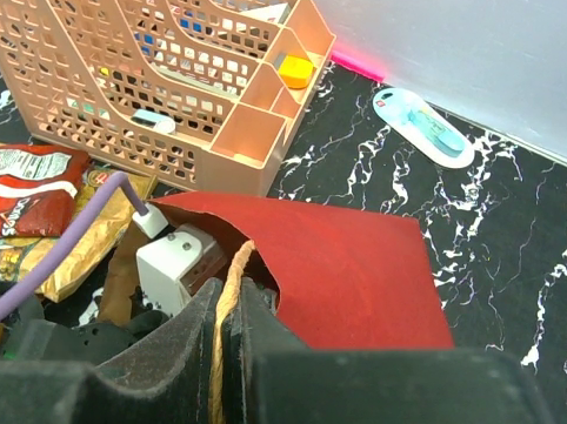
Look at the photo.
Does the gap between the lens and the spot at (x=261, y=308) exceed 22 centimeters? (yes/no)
no
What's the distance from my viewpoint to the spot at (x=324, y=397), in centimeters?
3.4 centimeters
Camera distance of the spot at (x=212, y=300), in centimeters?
12.4 centimeters
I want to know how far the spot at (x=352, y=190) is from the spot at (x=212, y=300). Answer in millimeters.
487 millimeters
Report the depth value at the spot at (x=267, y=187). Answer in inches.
22.0 inches
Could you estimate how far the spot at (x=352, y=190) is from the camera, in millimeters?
597 millimeters
